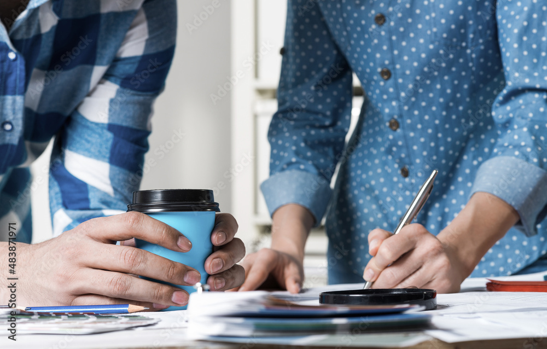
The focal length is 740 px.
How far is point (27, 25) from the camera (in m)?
1.029
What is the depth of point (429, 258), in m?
0.880
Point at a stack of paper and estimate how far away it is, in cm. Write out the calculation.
Pixel: (290, 315)
Edges: (188, 314), (429, 319)
Size in pixels = sqrt((429 - 188)^2 + (319 - 314)^2) = 241 px
Physical size: about 17.8 cm
Depth = focal length * physical size / size in pixels = 740 * 17.8 / 241 = 54.7 cm
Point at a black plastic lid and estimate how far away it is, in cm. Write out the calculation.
Pixel: (381, 297)
Edges: (319, 297), (436, 297)
Size in pixels = 436 - 319 = 117 px
Physical size: about 10.7 cm
Depth = focal length * physical size / size in pixels = 740 * 10.7 / 117 = 67.7 cm
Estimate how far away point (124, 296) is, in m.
0.712
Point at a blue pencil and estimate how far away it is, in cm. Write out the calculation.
Pixel: (89, 308)
Edges: (24, 309), (147, 308)
Size in pixels = sqrt((147 - 24)^2 + (309 - 308)^2) = 123 px
Physical size: about 11.3 cm
Depth = focal length * physical size / size in pixels = 740 * 11.3 / 123 = 68.0 cm
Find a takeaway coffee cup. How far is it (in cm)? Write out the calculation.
Pixel: (182, 220)
Edges: (167, 189), (202, 282)
Size in pixels = sqrt((202 - 167)^2 + (282 - 189)^2) = 99 px
Physical size: about 9.4 cm
Depth = focal length * physical size / size in pixels = 740 * 9.4 / 99 = 70.3 cm
